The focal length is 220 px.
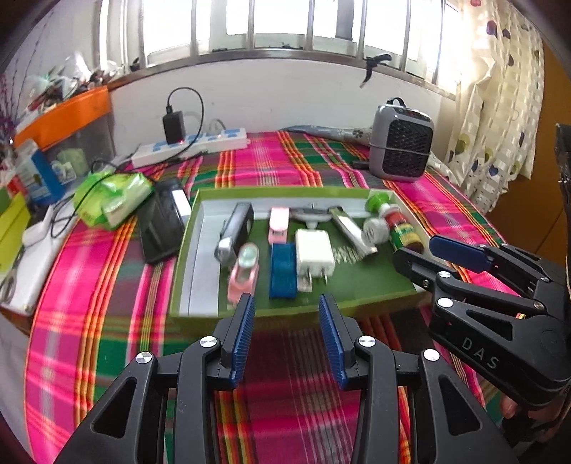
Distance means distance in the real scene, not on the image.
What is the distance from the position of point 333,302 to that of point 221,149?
15.34 inches

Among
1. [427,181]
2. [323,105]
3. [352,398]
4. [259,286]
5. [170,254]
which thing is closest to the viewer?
[352,398]

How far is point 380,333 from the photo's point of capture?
16.0cm

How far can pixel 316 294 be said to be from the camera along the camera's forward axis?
0.589ft

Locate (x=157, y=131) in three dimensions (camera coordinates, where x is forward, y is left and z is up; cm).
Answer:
(44.6, 32.8, 28.7)

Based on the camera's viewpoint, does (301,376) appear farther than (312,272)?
No

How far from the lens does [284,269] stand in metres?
0.176

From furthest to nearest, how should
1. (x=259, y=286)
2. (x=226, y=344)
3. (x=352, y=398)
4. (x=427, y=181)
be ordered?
1. (x=427, y=181)
2. (x=259, y=286)
3. (x=352, y=398)
4. (x=226, y=344)

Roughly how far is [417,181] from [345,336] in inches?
15.31

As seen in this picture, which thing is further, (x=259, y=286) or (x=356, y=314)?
(x=259, y=286)

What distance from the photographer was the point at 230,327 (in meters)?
0.087

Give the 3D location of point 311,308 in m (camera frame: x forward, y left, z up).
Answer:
(0.137, -0.017, -0.042)

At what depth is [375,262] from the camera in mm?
209

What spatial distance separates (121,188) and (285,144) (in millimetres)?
330

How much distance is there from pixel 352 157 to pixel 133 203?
38.4cm

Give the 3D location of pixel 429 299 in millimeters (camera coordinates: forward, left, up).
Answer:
(166, -132, -52)

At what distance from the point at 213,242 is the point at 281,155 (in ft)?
0.822

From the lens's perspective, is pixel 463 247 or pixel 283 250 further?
pixel 283 250

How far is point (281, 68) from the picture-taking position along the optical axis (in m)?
0.396

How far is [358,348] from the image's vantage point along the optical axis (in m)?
0.074

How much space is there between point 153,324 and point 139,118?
1.749 ft

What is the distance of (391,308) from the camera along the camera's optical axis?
15.7 cm

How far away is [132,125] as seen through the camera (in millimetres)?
413
